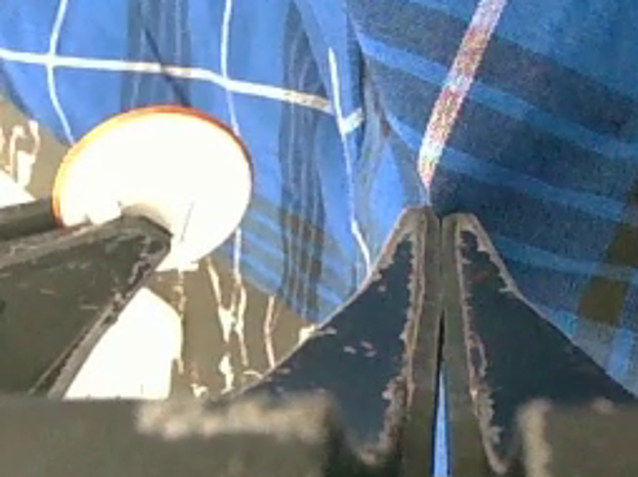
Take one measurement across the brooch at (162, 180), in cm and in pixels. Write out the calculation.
True span ≈ 4.1 cm
Edges: (76, 144), (243, 215)
Apparent span = √((243 - 76)² + (215 - 144)²) = 181 px
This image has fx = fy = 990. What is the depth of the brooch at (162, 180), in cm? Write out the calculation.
Distance from the camera = focal length × true span / apparent span = 990 × 4.1 / 181 = 22.4 cm
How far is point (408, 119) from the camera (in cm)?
14.8
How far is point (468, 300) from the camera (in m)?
0.105
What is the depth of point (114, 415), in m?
0.035
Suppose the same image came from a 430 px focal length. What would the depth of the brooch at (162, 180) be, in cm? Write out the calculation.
Distance from the camera = focal length × true span / apparent span = 430 × 4.1 / 181 = 9.7 cm
